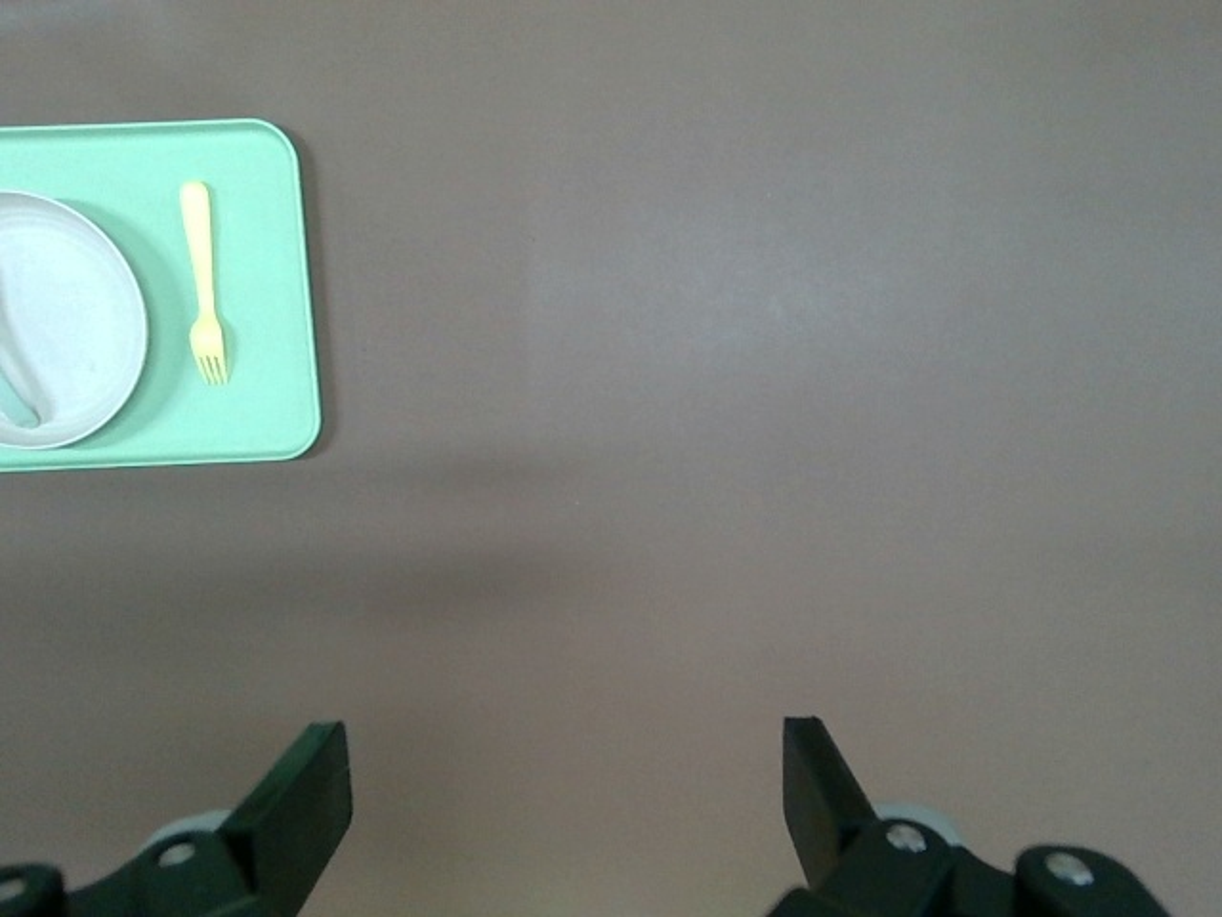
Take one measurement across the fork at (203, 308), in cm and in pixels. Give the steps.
Actual span ~ 15.7 cm
Opposite edges: (192, 181), (211, 383)
Span in the image = sqrt((211 - 192)**2 + (383 - 181)**2) = 203 px
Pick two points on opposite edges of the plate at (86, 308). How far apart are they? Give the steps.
Actual span ~ 18.4 cm
Opposite edges: (74, 211), (74, 444)
Span in the image = 444 - 211 = 233 px
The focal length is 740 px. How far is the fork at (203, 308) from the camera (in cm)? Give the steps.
Depth = focal length * actual span / span in the image = 740 * 15.7 / 203 = 57.2 cm
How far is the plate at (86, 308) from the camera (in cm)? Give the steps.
Depth = focal length * actual span / span in the image = 740 * 18.4 / 233 = 58.4 cm
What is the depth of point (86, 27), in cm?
56.3
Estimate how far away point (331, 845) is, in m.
0.141
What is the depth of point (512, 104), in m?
0.571
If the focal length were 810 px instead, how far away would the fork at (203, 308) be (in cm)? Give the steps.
Depth = focal length * actual span / span in the image = 810 * 15.7 / 203 = 62.6 cm
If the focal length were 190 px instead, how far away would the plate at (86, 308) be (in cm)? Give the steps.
Depth = focal length * actual span / span in the image = 190 * 18.4 / 233 = 15.0 cm
